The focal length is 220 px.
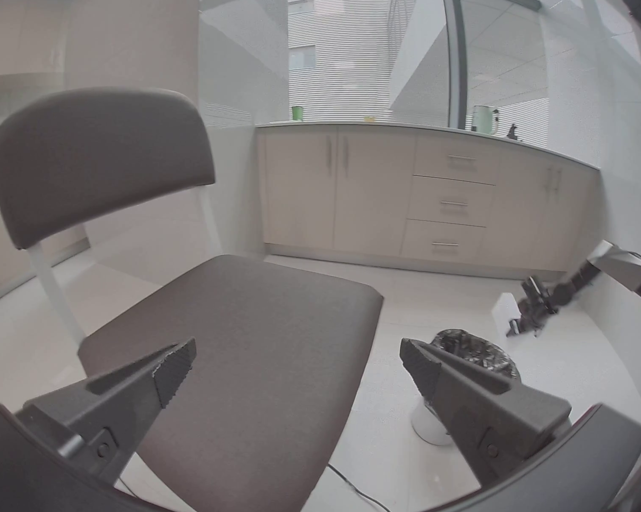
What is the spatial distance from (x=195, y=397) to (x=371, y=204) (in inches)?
41.90

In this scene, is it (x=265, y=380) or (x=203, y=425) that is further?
(x=265, y=380)

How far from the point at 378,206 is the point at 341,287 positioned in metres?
0.812

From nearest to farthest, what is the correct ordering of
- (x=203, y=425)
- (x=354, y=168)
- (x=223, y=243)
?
(x=203, y=425) → (x=223, y=243) → (x=354, y=168)

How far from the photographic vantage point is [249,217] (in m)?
1.073

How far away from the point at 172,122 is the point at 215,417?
45.3cm

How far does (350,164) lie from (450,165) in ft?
1.604

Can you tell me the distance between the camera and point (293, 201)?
115.3 centimetres

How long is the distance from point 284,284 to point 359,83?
5.118 ft

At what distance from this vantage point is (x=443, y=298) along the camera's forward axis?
3.481 ft

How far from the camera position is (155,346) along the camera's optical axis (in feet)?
0.765

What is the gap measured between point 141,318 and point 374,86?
1.739 m

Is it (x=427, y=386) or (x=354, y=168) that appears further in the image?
(x=354, y=168)

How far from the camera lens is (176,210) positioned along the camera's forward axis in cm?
69.7

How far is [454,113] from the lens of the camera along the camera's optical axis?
3.811 feet

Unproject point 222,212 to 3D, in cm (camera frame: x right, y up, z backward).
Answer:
(-40.1, 17.6, -83.5)

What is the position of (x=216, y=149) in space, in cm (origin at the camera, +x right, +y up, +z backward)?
(-39.0, 40.4, -71.7)

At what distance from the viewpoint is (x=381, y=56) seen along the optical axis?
1.139 meters

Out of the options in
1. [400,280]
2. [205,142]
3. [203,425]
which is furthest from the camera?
[400,280]

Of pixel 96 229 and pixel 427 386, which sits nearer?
pixel 427 386

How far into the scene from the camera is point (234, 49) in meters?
0.632

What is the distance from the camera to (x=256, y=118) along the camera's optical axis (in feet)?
3.107

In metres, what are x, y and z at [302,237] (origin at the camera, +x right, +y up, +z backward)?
(-0.100, 0.105, -1.251)
